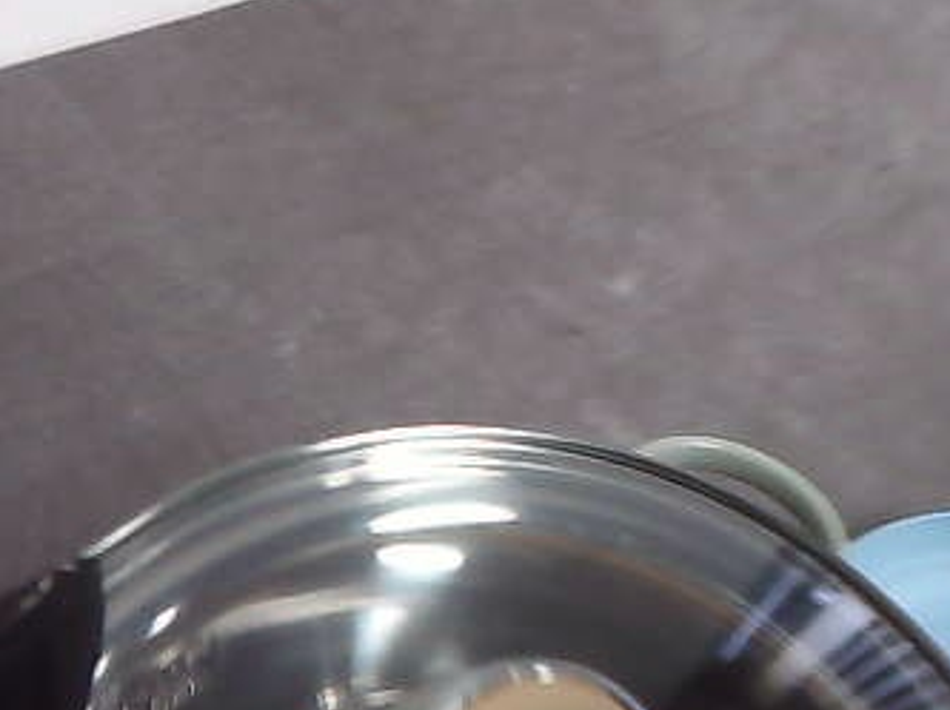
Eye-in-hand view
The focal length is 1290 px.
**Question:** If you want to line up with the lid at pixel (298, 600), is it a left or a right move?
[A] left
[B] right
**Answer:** [A]

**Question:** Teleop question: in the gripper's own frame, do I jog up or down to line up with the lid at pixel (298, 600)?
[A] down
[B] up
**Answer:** [A]

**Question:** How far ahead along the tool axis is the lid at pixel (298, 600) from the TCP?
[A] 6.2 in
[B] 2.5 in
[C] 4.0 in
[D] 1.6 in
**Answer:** [A]

